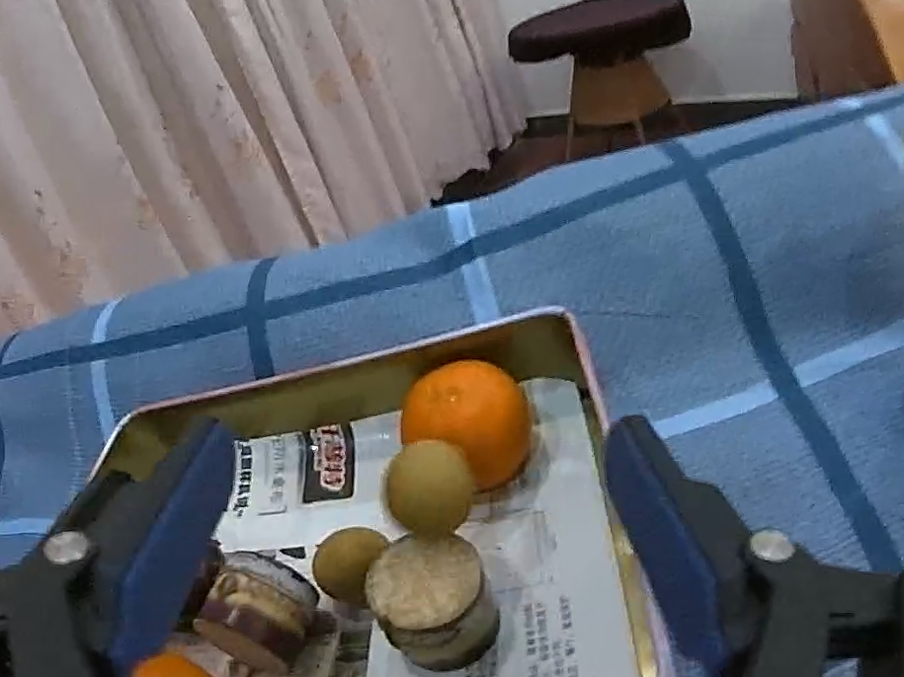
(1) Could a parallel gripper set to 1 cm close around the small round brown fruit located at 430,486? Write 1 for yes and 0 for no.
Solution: 0
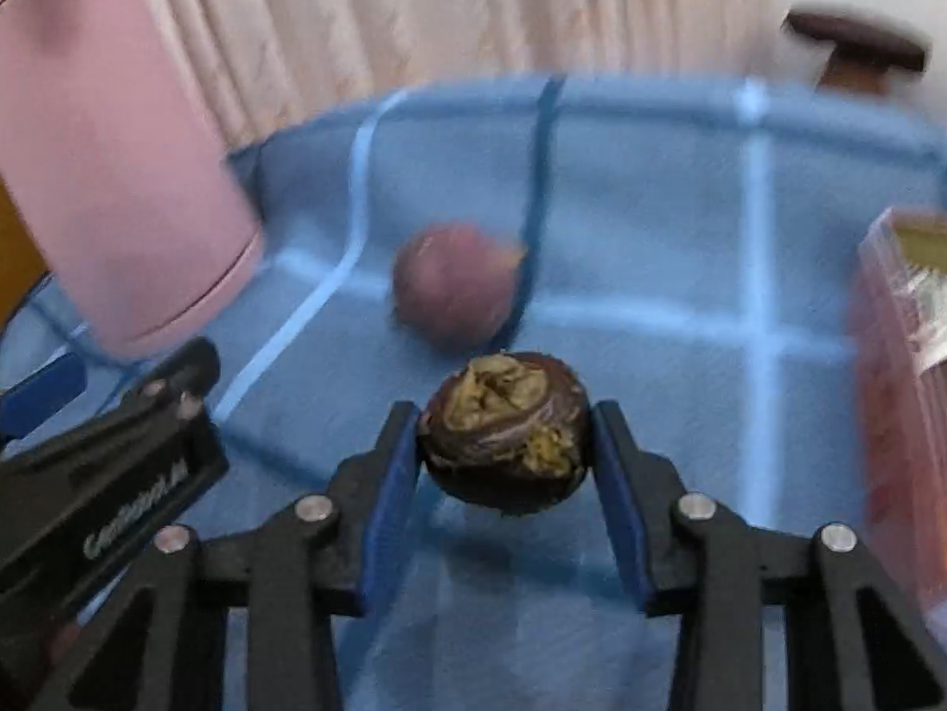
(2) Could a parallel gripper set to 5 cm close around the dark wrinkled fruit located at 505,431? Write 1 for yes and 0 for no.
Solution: 1
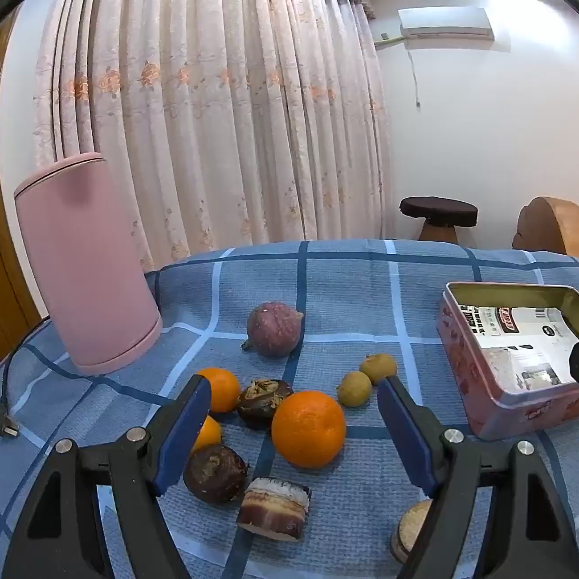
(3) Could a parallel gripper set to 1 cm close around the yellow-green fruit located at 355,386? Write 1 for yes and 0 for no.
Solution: 0
